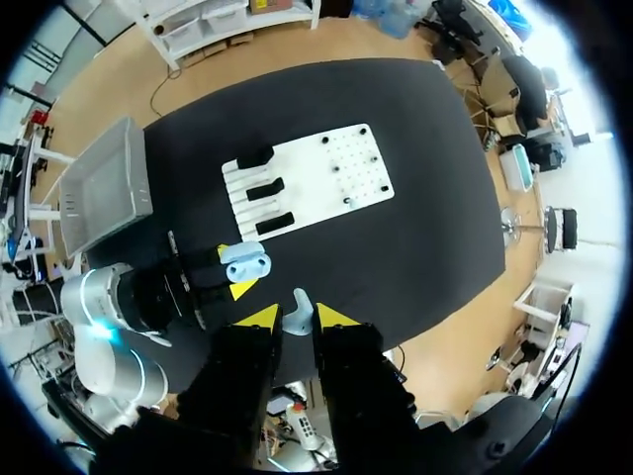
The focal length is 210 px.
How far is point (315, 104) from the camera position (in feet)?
1.205

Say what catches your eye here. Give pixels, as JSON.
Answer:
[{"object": "small light-blue earbud", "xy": [298, 315]}]

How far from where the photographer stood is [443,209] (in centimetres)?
38.9

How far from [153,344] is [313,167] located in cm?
55.8

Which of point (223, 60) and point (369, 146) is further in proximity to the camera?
point (223, 60)

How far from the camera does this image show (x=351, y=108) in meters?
0.370

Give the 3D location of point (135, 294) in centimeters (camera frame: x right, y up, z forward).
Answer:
(-16.2, -6.1, 14.7)

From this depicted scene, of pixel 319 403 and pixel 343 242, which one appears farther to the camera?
pixel 319 403

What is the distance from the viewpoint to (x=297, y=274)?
0.379 metres

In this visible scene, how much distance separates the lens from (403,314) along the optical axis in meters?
0.393

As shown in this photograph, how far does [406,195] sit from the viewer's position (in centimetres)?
38.3

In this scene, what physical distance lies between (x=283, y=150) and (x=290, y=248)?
0.179m

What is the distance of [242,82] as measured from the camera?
1.184 ft

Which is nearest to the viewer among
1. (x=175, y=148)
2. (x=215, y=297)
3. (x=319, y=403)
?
(x=215, y=297)

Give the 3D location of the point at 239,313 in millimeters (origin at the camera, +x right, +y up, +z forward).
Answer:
(-127, -162, 377)

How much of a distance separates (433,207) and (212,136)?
486mm

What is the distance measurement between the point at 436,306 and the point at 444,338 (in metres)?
1.179

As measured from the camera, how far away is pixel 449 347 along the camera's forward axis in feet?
3.710
